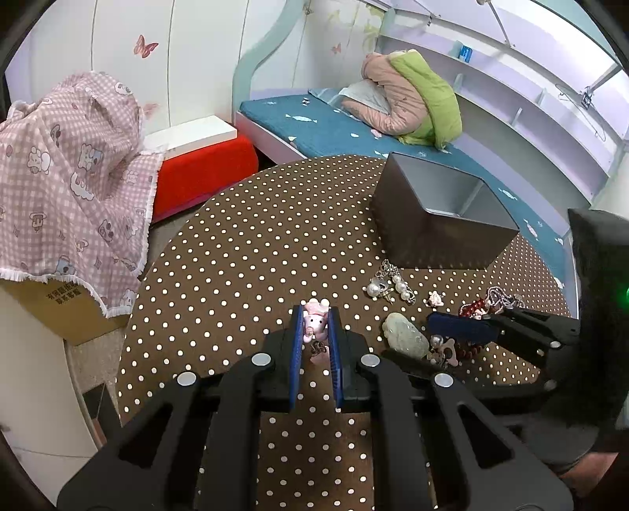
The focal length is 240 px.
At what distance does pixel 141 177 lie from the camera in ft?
2.517

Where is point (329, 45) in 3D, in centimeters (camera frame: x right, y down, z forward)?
(10.0, -139.3, 117.2)

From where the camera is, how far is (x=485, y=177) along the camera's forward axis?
117.2 centimetres

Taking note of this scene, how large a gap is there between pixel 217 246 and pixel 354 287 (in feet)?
0.392

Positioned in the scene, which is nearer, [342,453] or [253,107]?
[342,453]

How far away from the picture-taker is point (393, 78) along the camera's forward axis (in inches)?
39.59

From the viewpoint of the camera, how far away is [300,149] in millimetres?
929

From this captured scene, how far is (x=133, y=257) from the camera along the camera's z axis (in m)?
0.590

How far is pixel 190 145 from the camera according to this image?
89.4cm

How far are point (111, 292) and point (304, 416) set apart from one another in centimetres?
67.4

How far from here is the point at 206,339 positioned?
143 millimetres

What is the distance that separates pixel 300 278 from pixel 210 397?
0.131 meters

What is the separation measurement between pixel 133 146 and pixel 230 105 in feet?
2.202

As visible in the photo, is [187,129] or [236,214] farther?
[187,129]

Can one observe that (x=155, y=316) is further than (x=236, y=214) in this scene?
No

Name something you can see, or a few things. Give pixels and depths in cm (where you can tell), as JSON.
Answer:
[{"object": "pink charm", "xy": [315, 323], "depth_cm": 12.2}, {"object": "dotted table", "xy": [244, 251], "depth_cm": 19.5}, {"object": "blue bed", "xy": [326, 126], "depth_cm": 109.2}, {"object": "pink checked cloth", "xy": [70, 169]}, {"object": "red cushion", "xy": [204, 169], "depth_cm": 98.9}]

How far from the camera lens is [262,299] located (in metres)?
0.171

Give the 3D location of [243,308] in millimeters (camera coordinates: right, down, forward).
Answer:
(-50, 39, 163)
